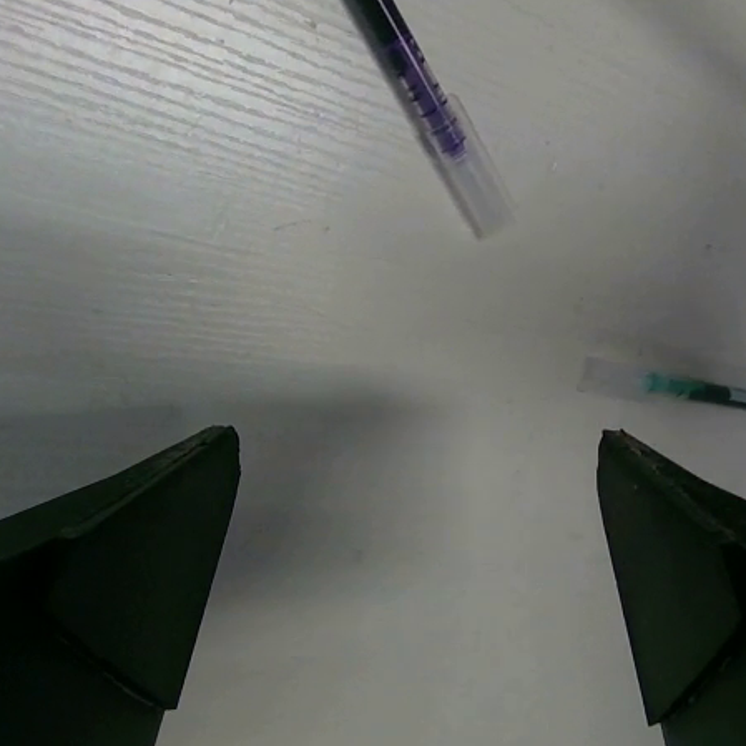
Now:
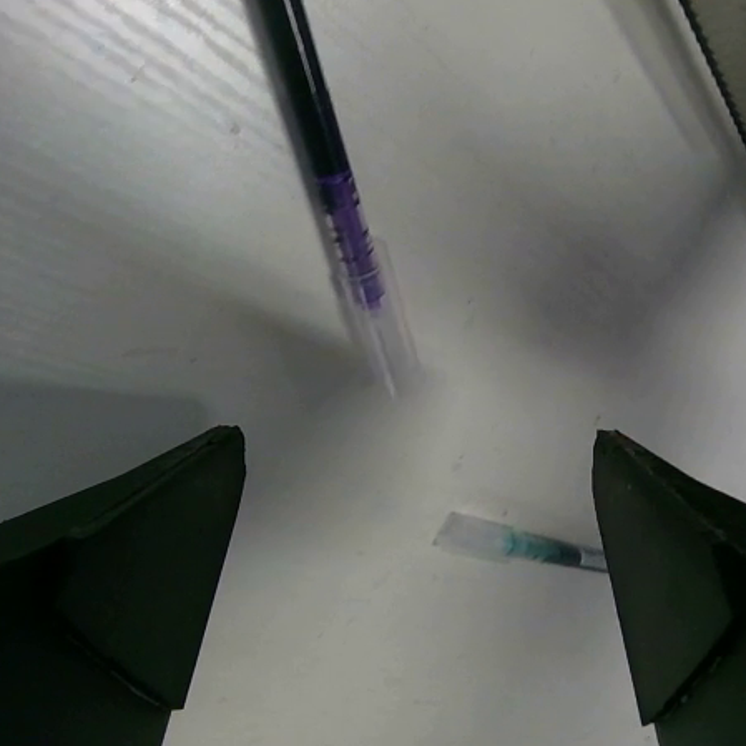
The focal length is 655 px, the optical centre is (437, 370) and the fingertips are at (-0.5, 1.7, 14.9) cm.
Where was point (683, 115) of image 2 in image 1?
out of view
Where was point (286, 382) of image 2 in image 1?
[405, 239]
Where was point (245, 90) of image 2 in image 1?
out of view
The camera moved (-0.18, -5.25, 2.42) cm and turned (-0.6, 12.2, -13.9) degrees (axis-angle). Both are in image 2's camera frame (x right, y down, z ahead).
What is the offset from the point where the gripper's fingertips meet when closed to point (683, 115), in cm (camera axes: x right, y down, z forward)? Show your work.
In image 1: out of view, so can't triangulate
Depth by eye ≈ 22.0 cm
Right of the camera = (x - centre x) × depth / focal length = (683 - 437) × 22.0 / 655 = 8.3 cm
Down from the camera = (y - centre y) × depth / focal length = (115 - 370) × 22.0 / 655 = -8.6 cm
Offset = (right, down, depth) - fingertips = (8.3, -8.6, 22.0) - (-0.5, 1.7, 14.9) = (8.8, -10.3, 7.1) cm
Between the fingers? no
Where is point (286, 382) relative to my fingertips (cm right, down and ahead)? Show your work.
In image 1: (405, 239)
Lens distortion: small
Corrected for the turn = (405, 239) rotated by (0.6, -12.2, 13.9) degrees = (298, 207)
Shift in y = 207 - 382 = -175 px
Pixels from centre = 207 - 370 = -163 px
Depth = (focal length × move down - pixels from centre × move ahead) / shift = (655 × (-5.25) - (-163) × 2.42) / (-175) = (-3438.75 - (-394.46)) / (-175) = -3044.29 / (-175) = 17.4 cm
Right of the camera = (x - centre x) × depth / focal length = (286 - 437) × 17.4 / 655 = -4.0 cm
Down from the camera = (y - centre y) × depth / focal length = (382 - 370) × 17.4 / 655 = 0.3 cm
Offset = (right, down, depth) - fingertips = (-4.0, 0.3, 17.4) - (-0.5, 1.7, 14.9) = (-3.5, -1.4, 2.5) cm
Between the fingers? no
